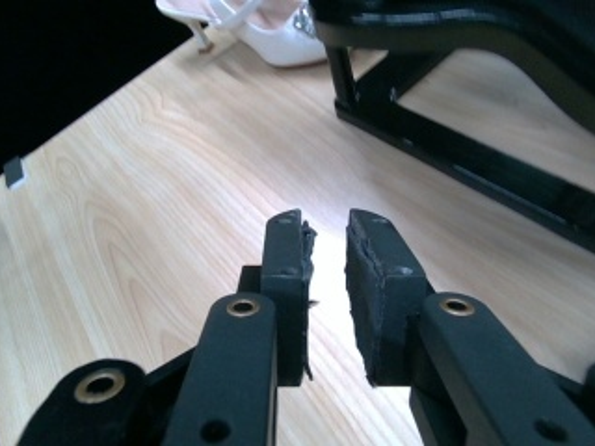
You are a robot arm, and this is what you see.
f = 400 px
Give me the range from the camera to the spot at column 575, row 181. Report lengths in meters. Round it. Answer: Somewhere near 0.25 meters.
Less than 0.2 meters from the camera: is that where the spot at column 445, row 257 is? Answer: no
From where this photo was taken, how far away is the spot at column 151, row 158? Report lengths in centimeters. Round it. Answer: Its depth is about 39 centimeters.
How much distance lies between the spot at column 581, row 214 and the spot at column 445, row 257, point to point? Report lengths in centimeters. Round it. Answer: ~8 centimeters
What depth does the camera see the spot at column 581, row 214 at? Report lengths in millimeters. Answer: Somewhere near 225 millimeters.
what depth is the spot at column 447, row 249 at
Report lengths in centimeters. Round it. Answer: I'd say 25 centimeters.
